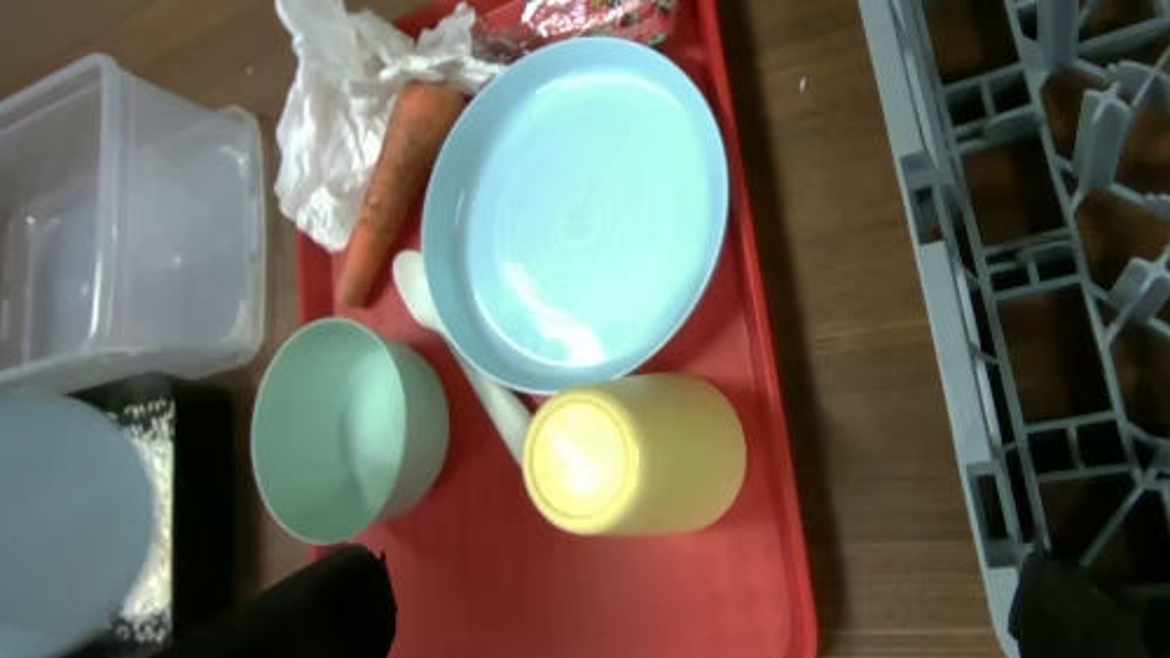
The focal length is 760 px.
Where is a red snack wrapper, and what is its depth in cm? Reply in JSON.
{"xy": [614, 1], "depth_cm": 40.4}
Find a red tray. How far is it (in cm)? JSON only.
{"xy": [567, 633], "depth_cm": 37.8}
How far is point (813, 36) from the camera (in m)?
0.364
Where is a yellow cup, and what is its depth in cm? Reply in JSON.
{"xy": [635, 453], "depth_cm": 28.1}
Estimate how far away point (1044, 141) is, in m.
0.296
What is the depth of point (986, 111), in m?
0.307
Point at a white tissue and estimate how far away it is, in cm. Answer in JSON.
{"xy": [363, 59], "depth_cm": 42.8}
